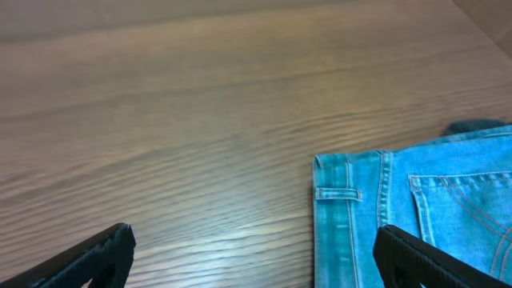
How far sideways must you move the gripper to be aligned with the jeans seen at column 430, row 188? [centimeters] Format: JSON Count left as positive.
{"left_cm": -18.5}

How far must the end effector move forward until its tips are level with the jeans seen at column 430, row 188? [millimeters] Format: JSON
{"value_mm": 155}

